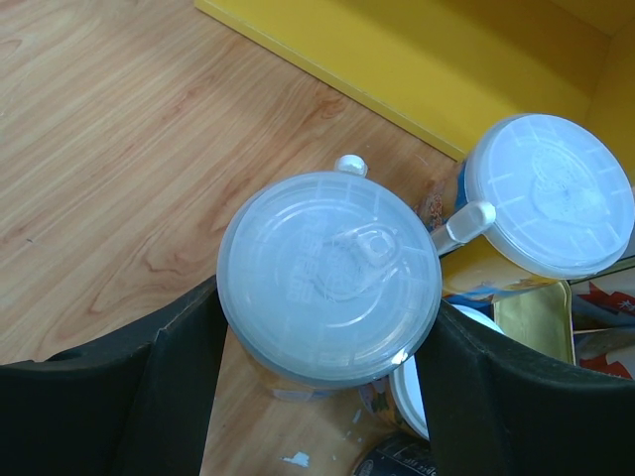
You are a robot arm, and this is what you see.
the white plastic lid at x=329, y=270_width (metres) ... 0.067
